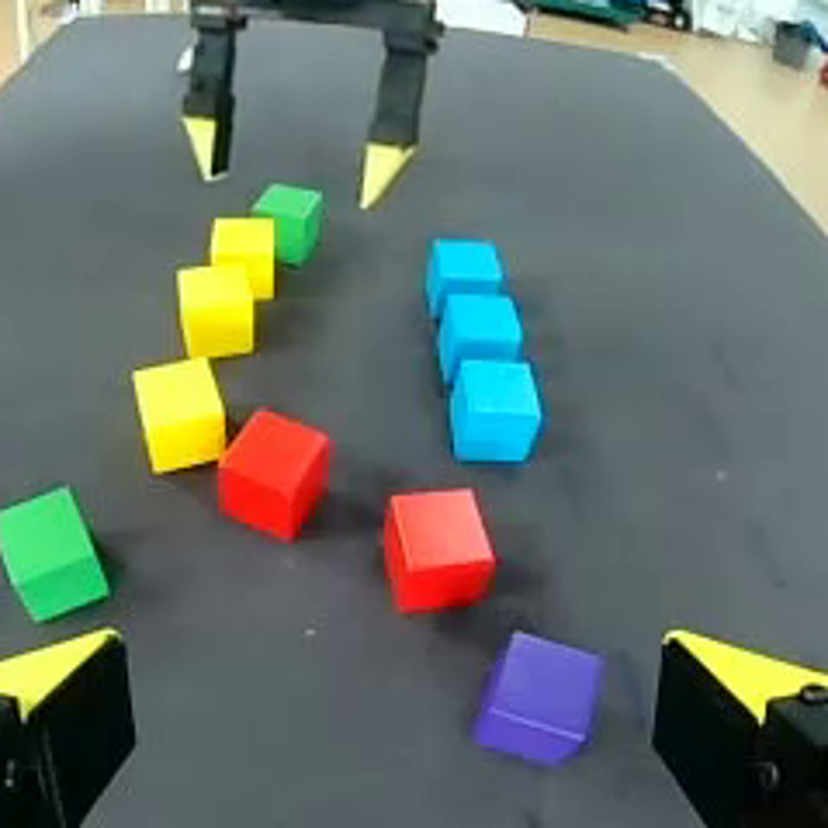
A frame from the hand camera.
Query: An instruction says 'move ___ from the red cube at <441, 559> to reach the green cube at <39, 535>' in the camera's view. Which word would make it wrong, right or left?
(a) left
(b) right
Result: (b) right
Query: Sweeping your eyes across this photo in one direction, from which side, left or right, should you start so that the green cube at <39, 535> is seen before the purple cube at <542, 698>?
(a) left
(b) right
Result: (a) left
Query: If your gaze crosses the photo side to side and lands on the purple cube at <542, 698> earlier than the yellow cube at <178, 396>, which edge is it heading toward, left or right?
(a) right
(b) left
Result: (b) left
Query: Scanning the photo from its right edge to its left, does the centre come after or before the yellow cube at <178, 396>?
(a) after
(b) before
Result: (b) before
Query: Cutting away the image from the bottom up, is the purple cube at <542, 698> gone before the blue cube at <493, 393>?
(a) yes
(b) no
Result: (a) yes
